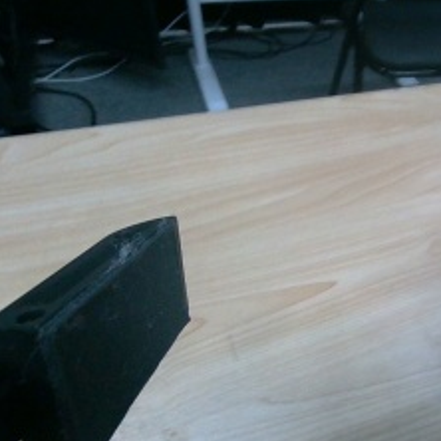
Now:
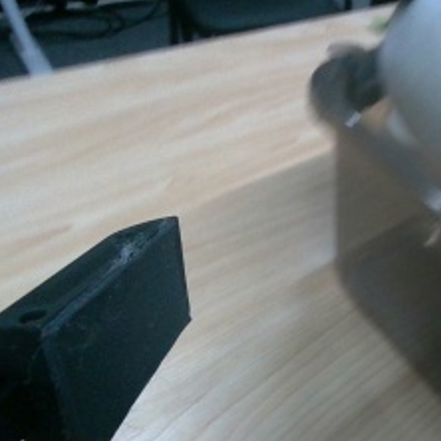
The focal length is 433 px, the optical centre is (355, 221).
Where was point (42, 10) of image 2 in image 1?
[217, 30]
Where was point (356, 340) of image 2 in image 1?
out of view
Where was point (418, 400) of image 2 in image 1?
out of view
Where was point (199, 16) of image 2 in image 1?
[377, 51]
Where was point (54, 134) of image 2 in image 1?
[305, 167]
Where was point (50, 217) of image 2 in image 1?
[314, 265]
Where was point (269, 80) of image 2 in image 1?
out of view
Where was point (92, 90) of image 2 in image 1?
[334, 124]
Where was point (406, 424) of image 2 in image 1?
out of view
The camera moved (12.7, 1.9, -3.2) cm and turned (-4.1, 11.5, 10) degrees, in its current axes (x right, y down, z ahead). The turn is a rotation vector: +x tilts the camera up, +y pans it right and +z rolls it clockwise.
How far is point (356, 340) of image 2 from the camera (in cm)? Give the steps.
Match in image 1: out of view, so can't triangulate
Depth by eye ≈ 24.4 cm
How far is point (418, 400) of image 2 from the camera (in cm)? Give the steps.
Match in image 1: out of view, so can't triangulate
Depth by eye ≈ 22.5 cm
